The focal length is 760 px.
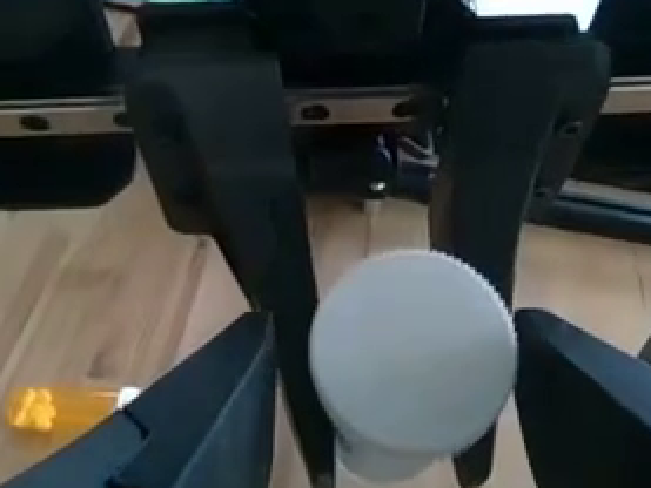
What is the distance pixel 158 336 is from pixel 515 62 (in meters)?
0.33

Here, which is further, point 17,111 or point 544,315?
point 17,111

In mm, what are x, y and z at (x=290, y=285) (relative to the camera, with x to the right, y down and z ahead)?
(-6, 7, 133)

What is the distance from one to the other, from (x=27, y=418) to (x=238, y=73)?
30.3 centimetres

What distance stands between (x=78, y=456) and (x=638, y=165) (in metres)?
0.15

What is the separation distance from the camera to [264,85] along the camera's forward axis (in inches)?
5.55

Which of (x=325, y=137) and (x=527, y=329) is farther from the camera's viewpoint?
(x=325, y=137)

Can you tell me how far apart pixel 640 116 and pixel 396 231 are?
1.112ft

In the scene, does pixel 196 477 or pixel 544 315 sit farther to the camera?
pixel 544 315

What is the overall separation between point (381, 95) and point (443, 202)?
0.03 metres

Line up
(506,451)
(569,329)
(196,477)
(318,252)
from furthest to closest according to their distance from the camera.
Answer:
(318,252), (506,451), (569,329), (196,477)

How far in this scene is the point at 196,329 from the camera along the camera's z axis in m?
0.45

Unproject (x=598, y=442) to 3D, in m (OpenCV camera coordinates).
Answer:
(0.029, 0.021, 0.080)

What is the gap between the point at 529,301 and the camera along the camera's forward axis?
0.48 m

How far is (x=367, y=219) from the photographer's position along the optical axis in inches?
20.34

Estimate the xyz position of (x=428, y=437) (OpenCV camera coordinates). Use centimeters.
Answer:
(1.3, 2.4, 9.6)

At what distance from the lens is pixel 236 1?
0.502 ft

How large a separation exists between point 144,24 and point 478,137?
6.9cm

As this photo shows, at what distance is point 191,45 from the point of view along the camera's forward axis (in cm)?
14.6

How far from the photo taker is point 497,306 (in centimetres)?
9.9

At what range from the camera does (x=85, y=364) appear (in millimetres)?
422

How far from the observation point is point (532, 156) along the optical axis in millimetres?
146

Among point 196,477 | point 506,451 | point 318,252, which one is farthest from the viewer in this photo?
point 318,252
